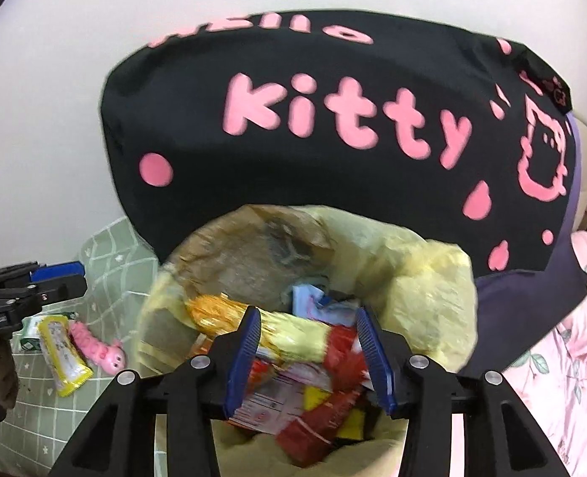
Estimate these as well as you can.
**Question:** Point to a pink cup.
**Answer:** I don't see the pink cup anywhere in the frame.

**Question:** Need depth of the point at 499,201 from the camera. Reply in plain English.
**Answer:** Roughly 13.0 inches.

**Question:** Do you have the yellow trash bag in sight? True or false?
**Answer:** True.

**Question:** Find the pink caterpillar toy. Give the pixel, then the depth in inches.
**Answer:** 98,344, 9.6 inches

